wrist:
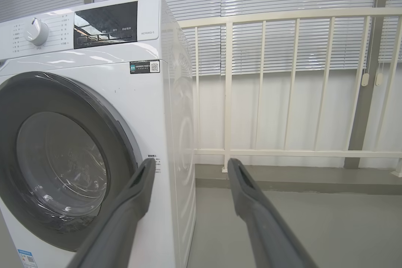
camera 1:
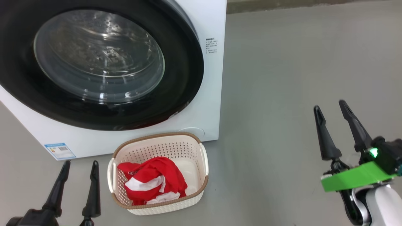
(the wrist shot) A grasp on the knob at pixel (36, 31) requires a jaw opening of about 0.05 metres.
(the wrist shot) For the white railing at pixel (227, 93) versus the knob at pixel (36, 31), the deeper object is the white railing.
